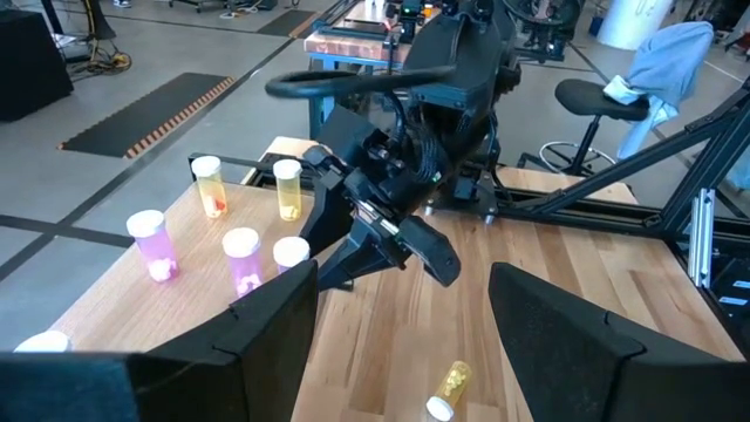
Determine how far the end effector tips are from the yellow bottle at <441, 403>. Answer in a sentence.
Answer: From the fingertips, the distance to the yellow bottle at <441, 403> comes to 33.6 cm.
Is the separation between the white cap at <240, 242> and the tool tip below 50 cm?
Answer: Yes.
